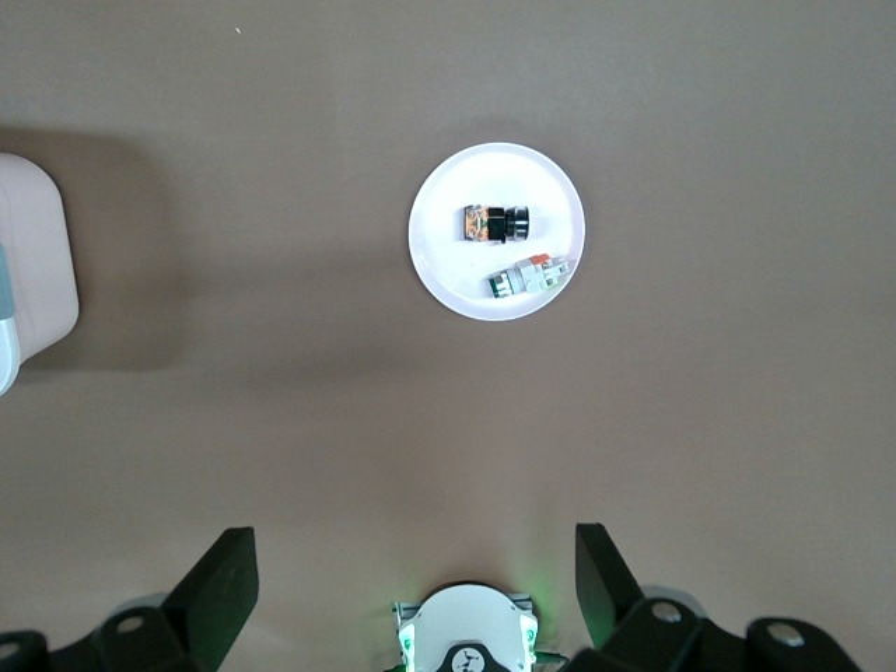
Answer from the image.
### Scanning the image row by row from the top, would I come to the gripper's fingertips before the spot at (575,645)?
Yes.

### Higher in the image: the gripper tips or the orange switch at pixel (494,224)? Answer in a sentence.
The orange switch at pixel (494,224) is higher in the image.

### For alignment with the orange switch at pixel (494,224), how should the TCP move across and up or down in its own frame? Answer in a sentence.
The gripper should go 5.8 centimeters to the right and 12.8 centimeters up.

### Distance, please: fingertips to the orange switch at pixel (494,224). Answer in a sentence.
Measured at the fingertips, my distance to the orange switch at pixel (494,224) is 41.9 centimeters.

